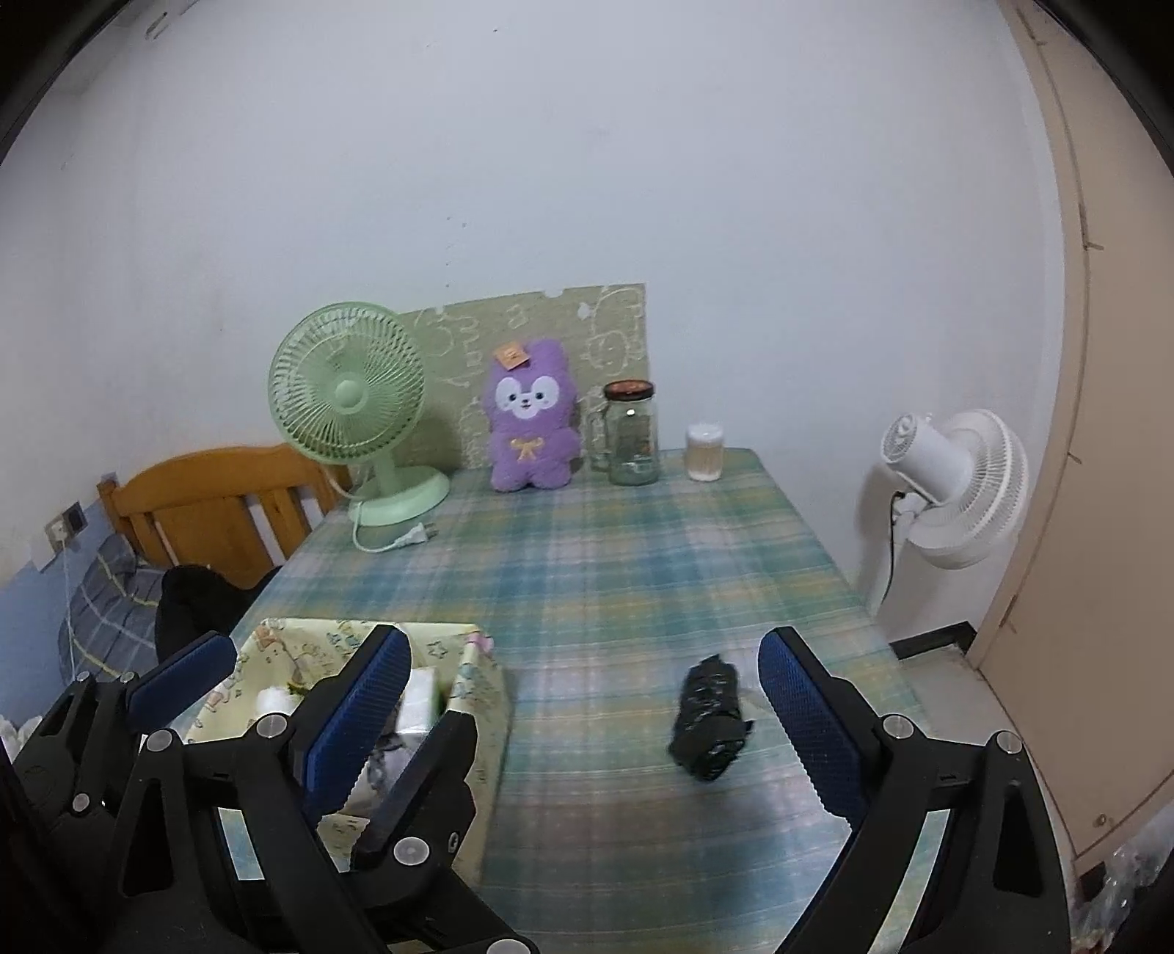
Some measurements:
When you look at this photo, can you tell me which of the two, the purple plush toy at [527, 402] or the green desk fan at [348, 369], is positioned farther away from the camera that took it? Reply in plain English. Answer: Looking at the purple plush toy at [527, 402] and the green desk fan at [348, 369], the one further back is the purple plush toy.
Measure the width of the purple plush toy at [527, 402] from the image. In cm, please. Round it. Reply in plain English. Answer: The width of the purple plush toy at [527, 402] is 12 cm.
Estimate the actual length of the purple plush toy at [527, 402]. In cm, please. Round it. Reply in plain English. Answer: The length of the purple plush toy at [527, 402] is about 22 cm.
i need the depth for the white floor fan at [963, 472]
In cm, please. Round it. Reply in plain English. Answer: The camera is separated from the white floor fan at [963, 472] by 54 cm.
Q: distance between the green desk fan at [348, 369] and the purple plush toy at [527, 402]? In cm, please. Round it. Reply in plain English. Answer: The Euclidean distance from the green desk fan at [348, 369] to the purple plush toy at [527, 402] measures 25 cm.
